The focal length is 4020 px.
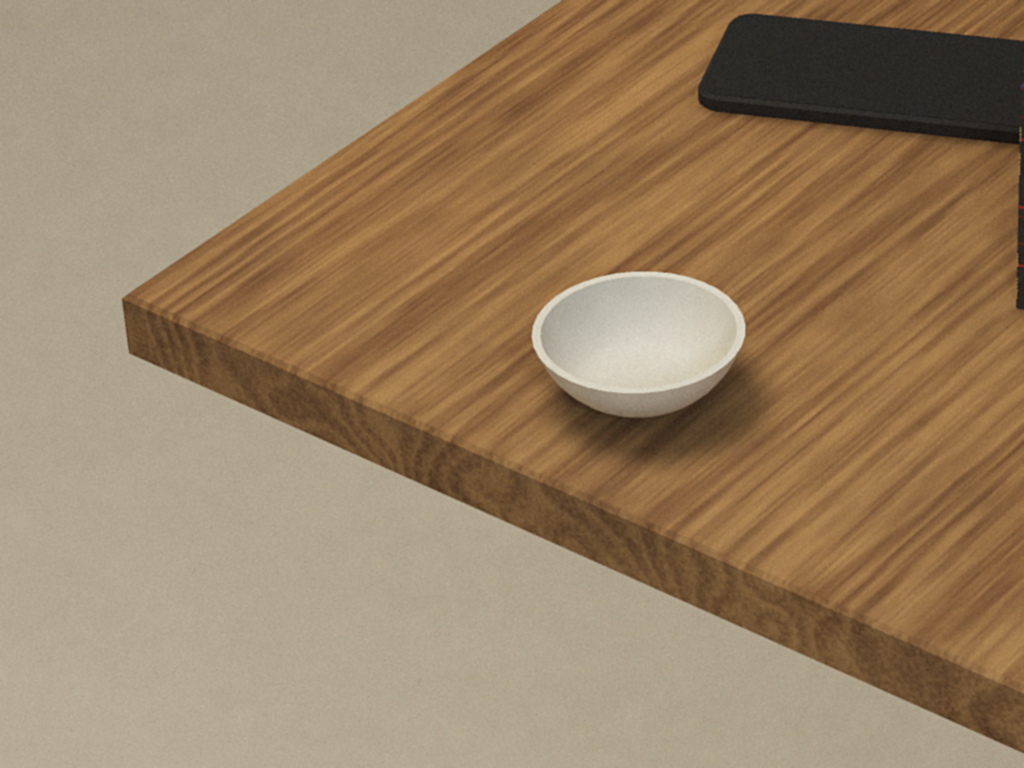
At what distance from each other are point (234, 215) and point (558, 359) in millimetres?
1534

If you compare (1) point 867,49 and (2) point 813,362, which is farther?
(1) point 867,49

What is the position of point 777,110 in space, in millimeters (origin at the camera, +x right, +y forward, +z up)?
(108, 1636, 111)

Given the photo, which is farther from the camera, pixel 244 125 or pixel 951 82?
pixel 244 125

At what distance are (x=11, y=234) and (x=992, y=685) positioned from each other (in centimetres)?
174.4

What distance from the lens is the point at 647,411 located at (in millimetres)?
1456

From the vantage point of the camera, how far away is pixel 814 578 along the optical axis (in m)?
1.392

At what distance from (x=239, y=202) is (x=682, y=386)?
1.595 meters

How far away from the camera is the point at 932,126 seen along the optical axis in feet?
5.311

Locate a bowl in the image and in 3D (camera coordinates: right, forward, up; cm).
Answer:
(639, 341), at (4.8, 150.5, 1.6)

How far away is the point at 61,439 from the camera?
277.6cm

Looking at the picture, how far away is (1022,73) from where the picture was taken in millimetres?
1642

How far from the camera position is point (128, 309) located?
1.562m

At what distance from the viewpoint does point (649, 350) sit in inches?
59.17

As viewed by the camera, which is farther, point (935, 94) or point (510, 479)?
point (935, 94)

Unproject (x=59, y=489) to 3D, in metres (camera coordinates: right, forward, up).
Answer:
(-0.307, 2.729, -0.072)

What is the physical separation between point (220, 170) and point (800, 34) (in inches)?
55.73

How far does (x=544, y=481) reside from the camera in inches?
57.04
